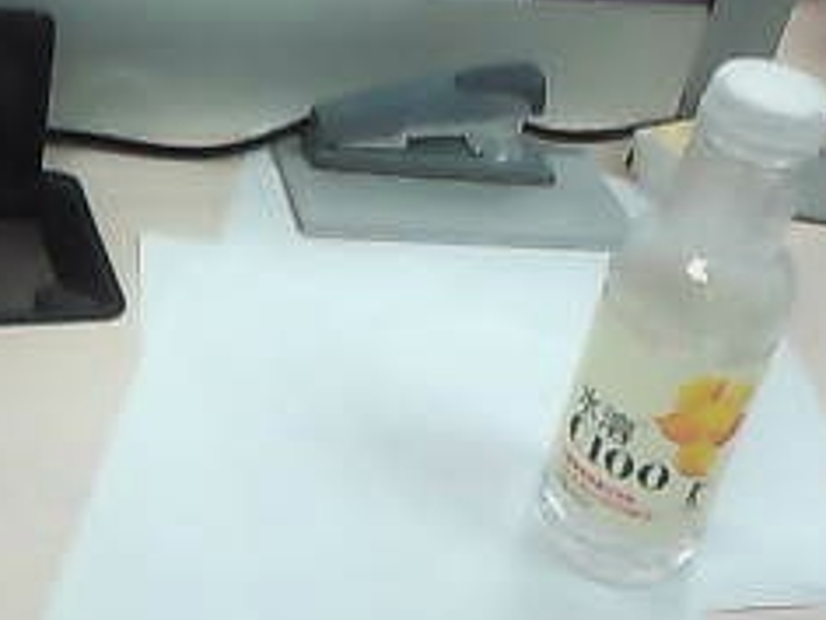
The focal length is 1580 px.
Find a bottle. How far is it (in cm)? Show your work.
Position in the image: (698, 292)
Opposite edges: (607, 287), (772, 354)
Apparent size = sqrt((772 - 607)**2 + (354 - 287)**2) = 178 px
Actual size ~ 6.1 cm
Distance from the camera = focal length * actual size / apparent size = 1580 * 6.1 / 178 = 54.1 cm
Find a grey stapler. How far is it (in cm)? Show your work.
Position in the image: (456, 120)
Opposite edges: (309, 124), (523, 124)
Apparent size = 523 - 309 = 214 px
Actual size ~ 11.3 cm
Distance from the camera = focal length * actual size / apparent size = 1580 * 11.3 / 214 = 83.4 cm
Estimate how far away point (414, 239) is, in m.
0.783
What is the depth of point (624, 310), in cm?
56.1
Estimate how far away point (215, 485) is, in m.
0.612
